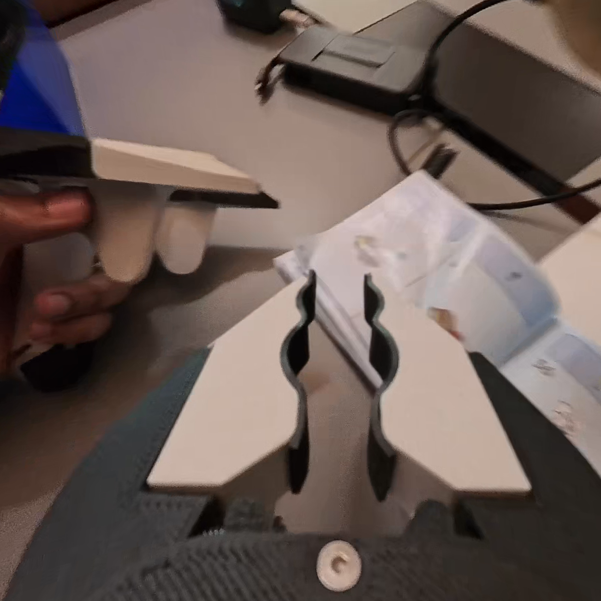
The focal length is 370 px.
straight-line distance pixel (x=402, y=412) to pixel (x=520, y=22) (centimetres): 42
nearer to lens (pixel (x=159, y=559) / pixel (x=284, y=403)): pixel (x=159, y=559)
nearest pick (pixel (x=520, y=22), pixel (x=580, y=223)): pixel (x=580, y=223)
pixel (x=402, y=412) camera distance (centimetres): 7
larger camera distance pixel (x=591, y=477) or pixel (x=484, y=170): pixel (x=484, y=170)
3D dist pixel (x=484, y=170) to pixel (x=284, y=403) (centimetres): 25
